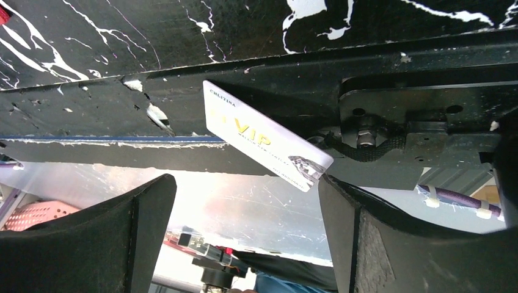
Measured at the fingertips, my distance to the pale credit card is 28 mm.
